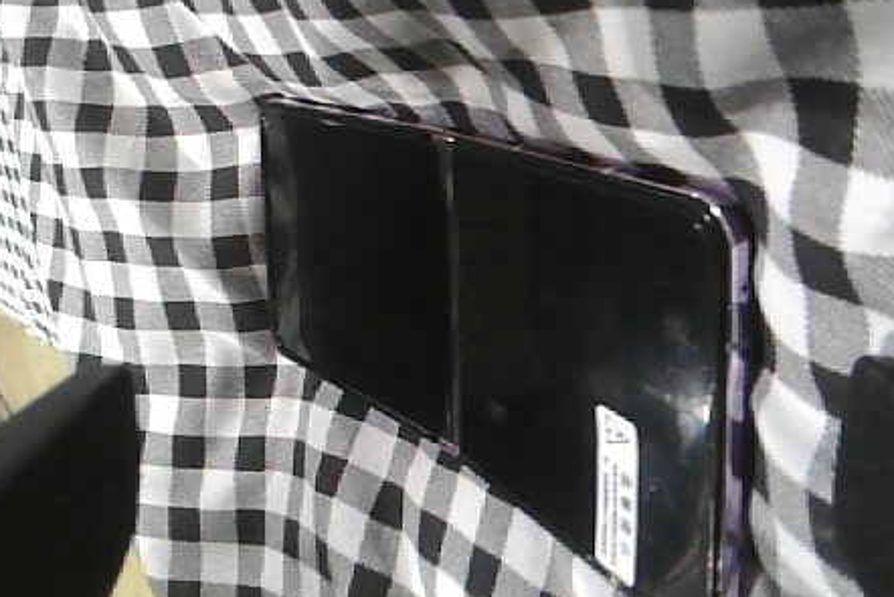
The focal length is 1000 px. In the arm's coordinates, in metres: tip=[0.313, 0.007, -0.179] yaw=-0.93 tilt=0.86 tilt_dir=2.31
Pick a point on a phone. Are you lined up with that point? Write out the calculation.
Phone: pixel (494, 359)
Where the gripper would land if lowered straight down: (748, 304)
Error right in the picture ≈ -0.054 m
Error up in the picture ≈ -0.039 m
Picture right, in the arm's axes = (cos(yaw), sin(yaw)) = (cos(-0.93), sin(-0.93)) = (0.598, -0.802)
Picture up, in the arm's axes = (-sin(yaw), cos(yaw)) = (0.802, 0.598)
Move = error right · picture right + error up · picture up = -0.054 · (0.598, -0.802) + (-0.039) · (0.802, 0.598) = (-0.064, 0.020) m
New position = tip + move = (0.313, 0.007) + (-0.064, 0.020) = (0.249, 0.027) m
Length of the move = √((-0.064)² + 0.020²) = 0.067 m
Lined up (within 0.02 m)? 0.067 ≥ 0.02, so no
